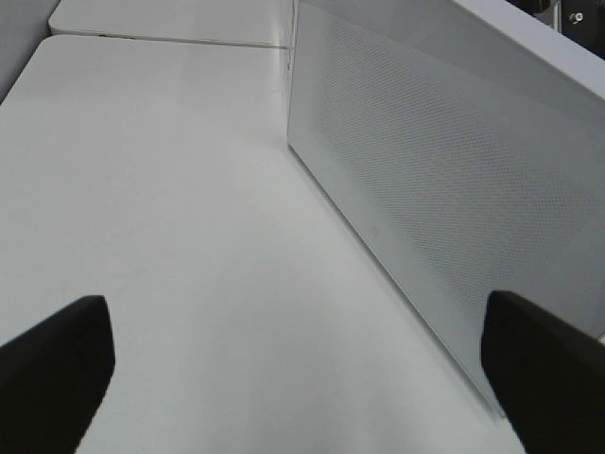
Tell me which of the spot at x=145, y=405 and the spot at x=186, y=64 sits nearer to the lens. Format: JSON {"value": "spot at x=145, y=405"}
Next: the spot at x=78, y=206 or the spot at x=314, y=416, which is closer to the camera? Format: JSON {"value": "spot at x=314, y=416"}
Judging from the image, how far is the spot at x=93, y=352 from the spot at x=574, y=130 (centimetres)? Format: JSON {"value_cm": 22.5}
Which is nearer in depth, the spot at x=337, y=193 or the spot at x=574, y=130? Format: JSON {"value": "spot at x=574, y=130"}
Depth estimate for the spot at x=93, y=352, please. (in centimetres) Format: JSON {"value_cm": 10.9}
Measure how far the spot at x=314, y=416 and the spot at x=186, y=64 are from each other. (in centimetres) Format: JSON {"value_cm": 48.3}
